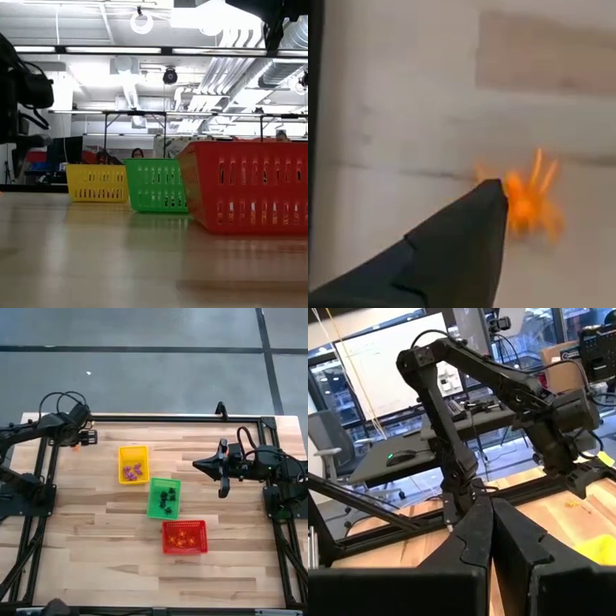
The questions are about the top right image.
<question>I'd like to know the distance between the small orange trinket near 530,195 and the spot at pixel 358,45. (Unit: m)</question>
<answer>About 0.070 m.</answer>
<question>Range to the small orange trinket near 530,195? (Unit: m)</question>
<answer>0.141 m from the camera.</answer>
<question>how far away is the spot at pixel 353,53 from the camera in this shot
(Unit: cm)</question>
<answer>Depth: 14.8 cm.</answer>
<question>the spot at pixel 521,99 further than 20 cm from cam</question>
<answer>no</answer>
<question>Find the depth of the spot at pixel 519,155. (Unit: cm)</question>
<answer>It's 14.1 cm away.</answer>
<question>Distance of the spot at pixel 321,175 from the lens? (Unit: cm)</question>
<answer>About 15.5 cm.</answer>
